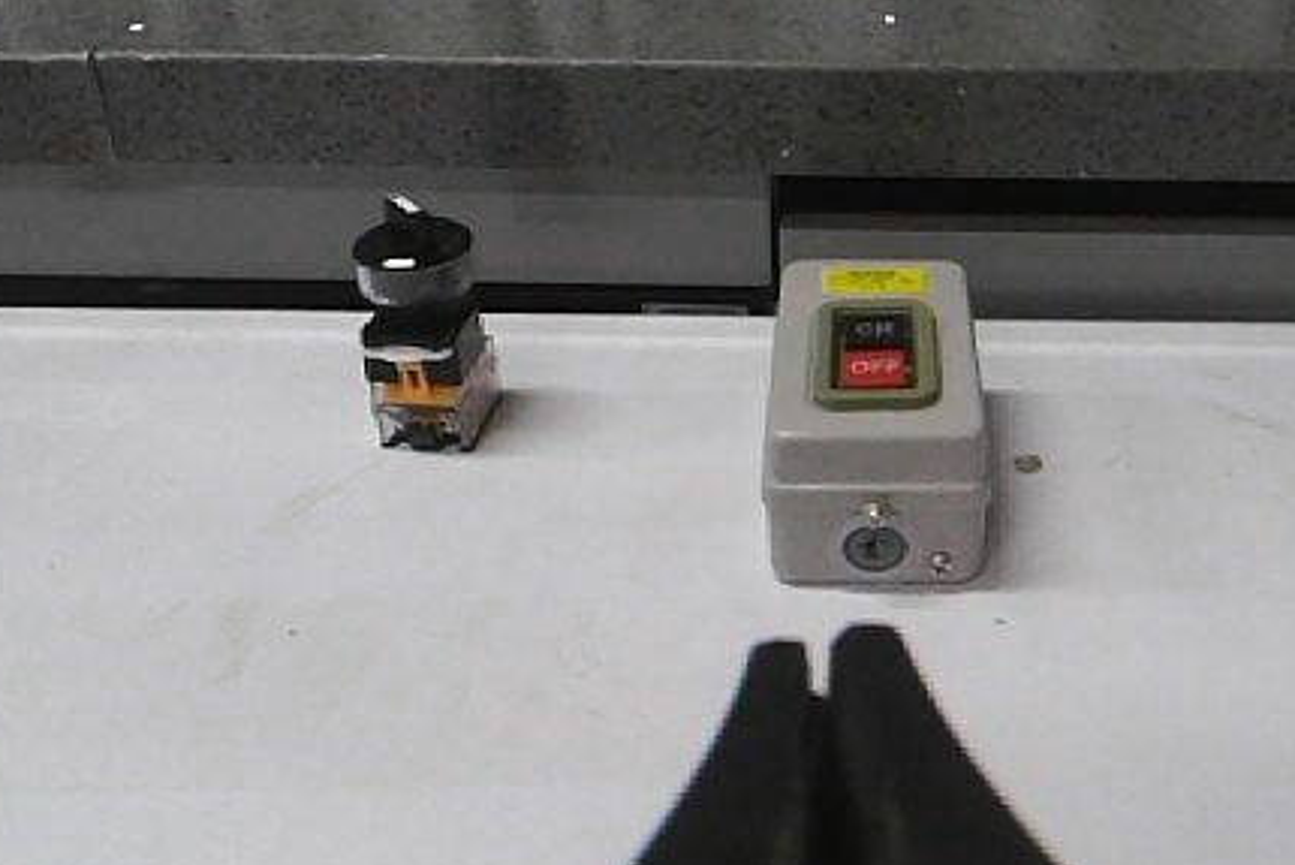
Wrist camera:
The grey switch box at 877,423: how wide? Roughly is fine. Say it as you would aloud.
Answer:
fifty-five millimetres
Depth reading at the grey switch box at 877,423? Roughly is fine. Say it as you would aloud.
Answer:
three hundred seventy-five millimetres
